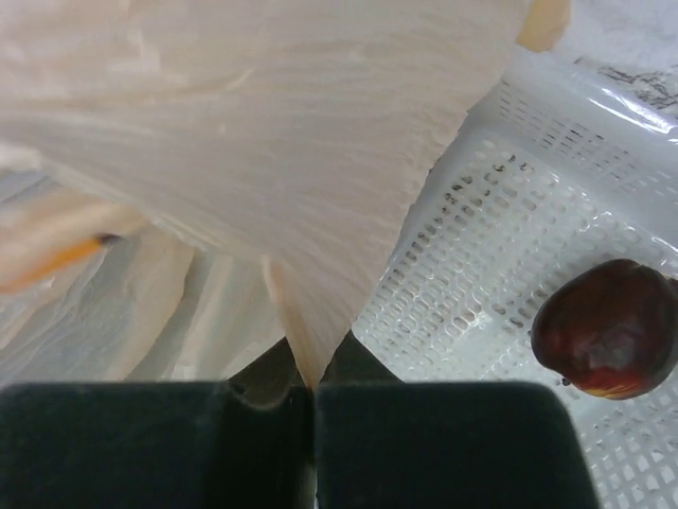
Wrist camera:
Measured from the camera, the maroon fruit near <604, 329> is 234 mm away.
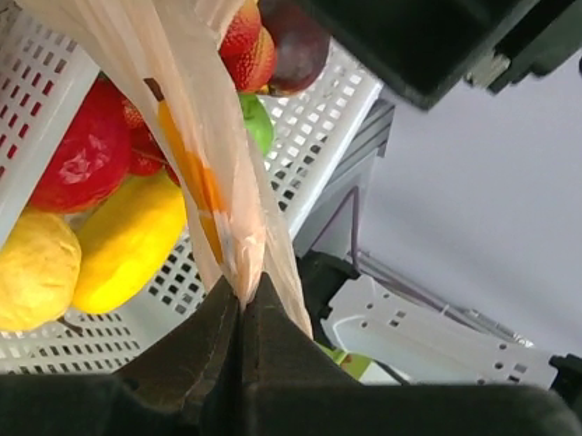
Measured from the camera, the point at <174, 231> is 383 mm away.
